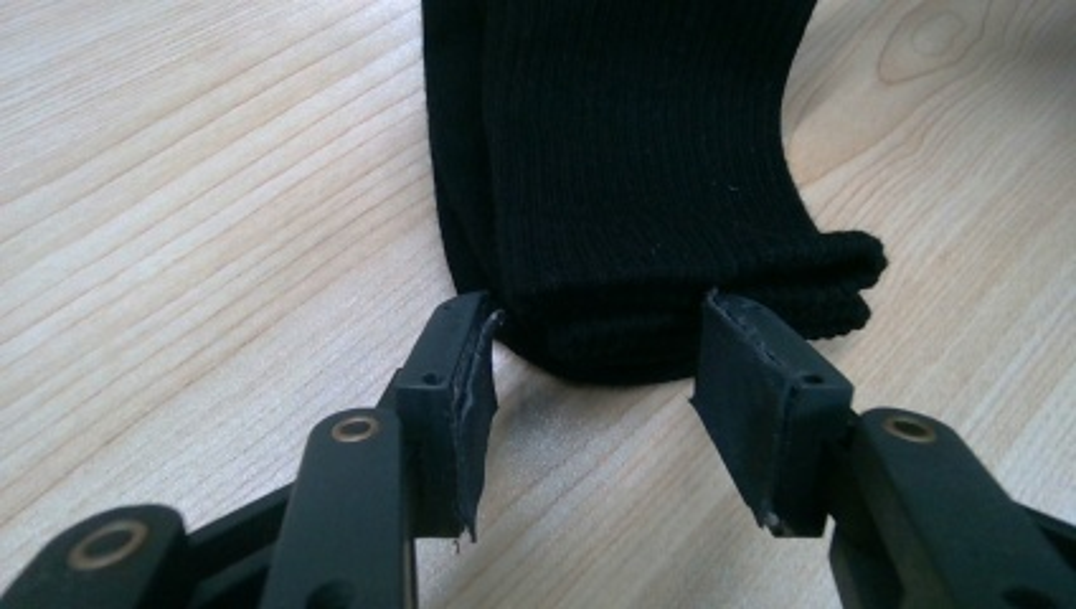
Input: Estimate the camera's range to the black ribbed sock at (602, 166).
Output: 5.0 inches
